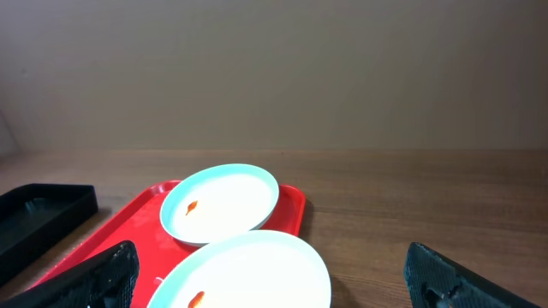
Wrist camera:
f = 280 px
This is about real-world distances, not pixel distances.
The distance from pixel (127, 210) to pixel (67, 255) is 99 mm.
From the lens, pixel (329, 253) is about 346 mm away.
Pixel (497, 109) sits 513 mm from the camera.
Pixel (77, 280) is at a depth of 66 mm.
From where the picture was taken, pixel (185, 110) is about 673 mm away.
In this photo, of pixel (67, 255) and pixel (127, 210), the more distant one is pixel (127, 210).
